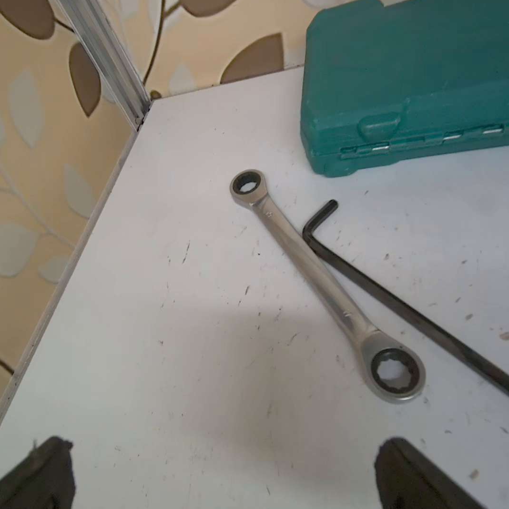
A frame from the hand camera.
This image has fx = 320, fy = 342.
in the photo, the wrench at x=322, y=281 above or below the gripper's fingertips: above
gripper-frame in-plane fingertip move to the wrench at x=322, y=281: 71 millimeters right, then 25 millimeters down
